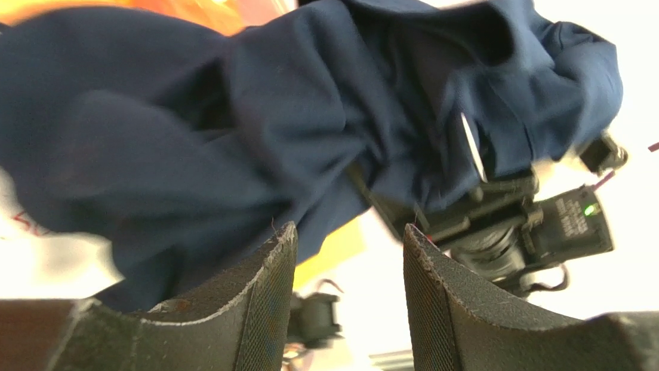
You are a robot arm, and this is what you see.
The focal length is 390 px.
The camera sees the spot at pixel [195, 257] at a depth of 238 millimetres.
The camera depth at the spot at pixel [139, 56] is 241 millimetres.
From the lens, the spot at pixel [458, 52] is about 190 millimetres away.
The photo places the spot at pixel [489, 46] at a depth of 183 millimetres.
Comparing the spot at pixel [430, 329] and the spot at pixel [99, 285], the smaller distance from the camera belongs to the spot at pixel [430, 329].
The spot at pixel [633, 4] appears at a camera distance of 687 millimetres.
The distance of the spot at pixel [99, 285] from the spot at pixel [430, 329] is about 415 millimetres.
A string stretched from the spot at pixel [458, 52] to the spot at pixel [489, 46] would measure 15 millimetres.
